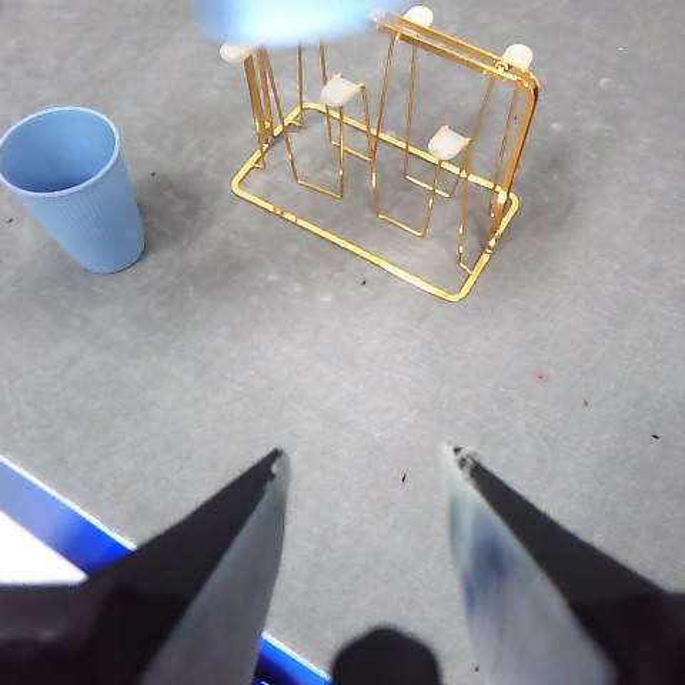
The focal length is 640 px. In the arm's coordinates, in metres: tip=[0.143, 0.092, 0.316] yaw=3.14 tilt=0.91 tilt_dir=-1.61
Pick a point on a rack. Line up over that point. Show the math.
Rack: at (487, 243)
Where the gripper would land: (344, 638)
Offset right in the image ≈ 0.109 m
Offset up in the image ≈ 0.297 m
Image right, in the arm's axes = (cos(yaw), sin(yaw)) = (cos(3.14), sin(3.14)) = (-1.000, 0.002)
Image up, in the arm's axes = (-sin(yaw), cos(yaw)) = (-0.002, -1.000)
Move = offset right * image right + offset up * image up = 0.109 * (-1.000, 0.002) + 0.297 * (-0.002, -1.000) = (-0.110, -0.297) m
New position = tip + move = (0.143, 0.092) + (-0.110, -0.297) = (0.033, -0.205) m
Length of the move = sqrt((-0.110)^2 + (-0.297)^2) = 0.317 m
Lined up already (within 0.02 m)? 0.317 >= 0.02, so no
